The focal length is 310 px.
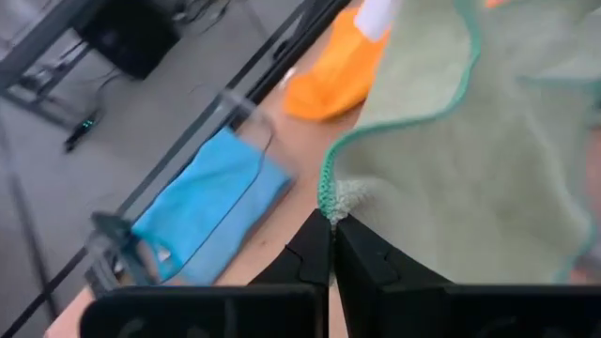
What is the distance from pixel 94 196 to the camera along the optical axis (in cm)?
183.7

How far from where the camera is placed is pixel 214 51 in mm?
2027

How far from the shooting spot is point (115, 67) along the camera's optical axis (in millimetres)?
2114

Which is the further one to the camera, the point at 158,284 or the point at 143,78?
the point at 143,78

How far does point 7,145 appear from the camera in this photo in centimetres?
243.2

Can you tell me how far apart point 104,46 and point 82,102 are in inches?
23.80

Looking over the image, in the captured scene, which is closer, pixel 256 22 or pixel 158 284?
pixel 158 284

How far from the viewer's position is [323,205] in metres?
0.11

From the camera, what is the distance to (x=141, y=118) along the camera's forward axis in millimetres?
1993

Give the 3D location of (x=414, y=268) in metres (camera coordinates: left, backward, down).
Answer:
(-0.024, -0.064, 0.021)

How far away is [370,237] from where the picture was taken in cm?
8.2

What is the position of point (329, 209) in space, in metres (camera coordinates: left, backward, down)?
(-0.009, -0.102, 0.013)

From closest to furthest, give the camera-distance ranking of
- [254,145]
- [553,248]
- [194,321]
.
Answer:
[194,321]
[553,248]
[254,145]

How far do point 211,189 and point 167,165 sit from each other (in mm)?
1453

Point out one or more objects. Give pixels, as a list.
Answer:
- sage towel [328, 203]

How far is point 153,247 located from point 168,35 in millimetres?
2216

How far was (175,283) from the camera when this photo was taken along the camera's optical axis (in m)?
0.40

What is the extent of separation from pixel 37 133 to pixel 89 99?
1.770 ft
